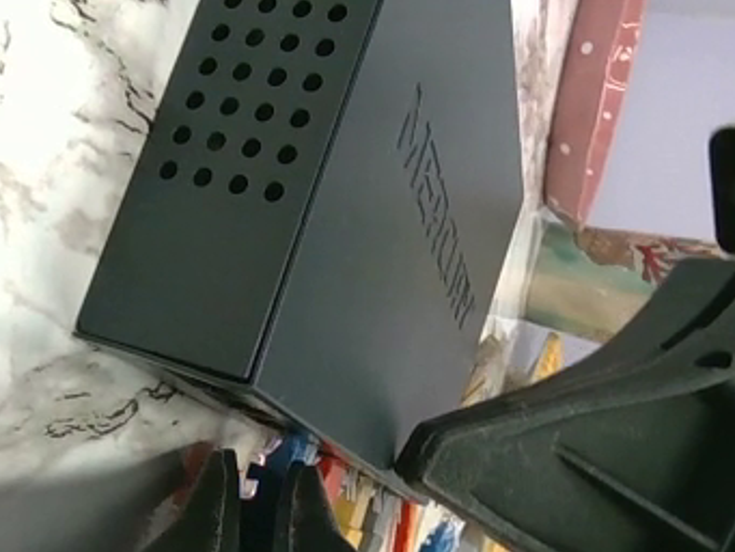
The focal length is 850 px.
distance from camera to the point at (x=214, y=89)? A rough figure will do. Answer in a sentence.
Seen from the camera, the point at (x=214, y=89) lies at a depth of 11 centimeters.
The point at (x=423, y=102) closer than the point at (x=561, y=91)? Return a boolean.
True
Please compute the straight-line distance between the point at (x=287, y=180) and the point at (x=207, y=512). A rough figure will do. Answer in a sentence.
The 3D distance between the point at (x=287, y=180) and the point at (x=207, y=512) comes to 5 centimeters.
Of the two, the point at (x=490, y=169) and the point at (x=207, y=512), which is closest to the camera? Answer in a sentence.
In the depth comparison of the point at (x=490, y=169) and the point at (x=207, y=512), the closer one is the point at (x=207, y=512).
Tell me if the point at (x=404, y=121) is beyond 28 centimeters from the camera. Return a boolean.
False
